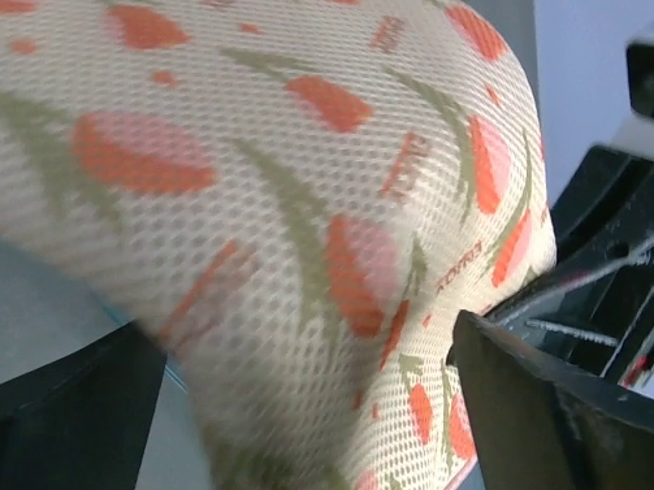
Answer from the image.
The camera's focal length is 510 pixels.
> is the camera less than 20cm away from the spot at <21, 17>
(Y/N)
Y
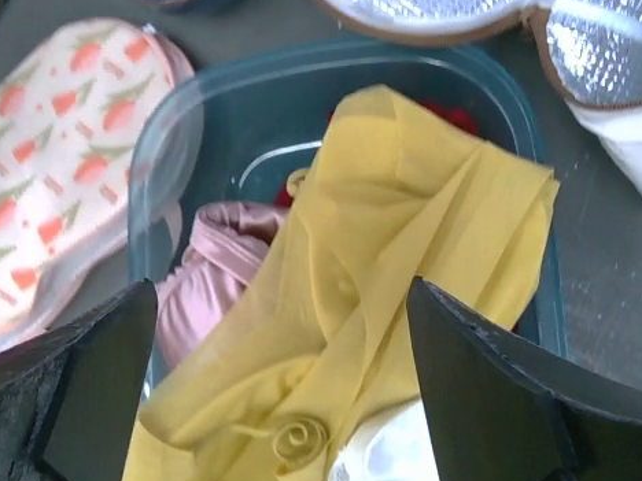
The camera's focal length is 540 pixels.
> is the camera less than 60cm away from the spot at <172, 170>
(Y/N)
Y
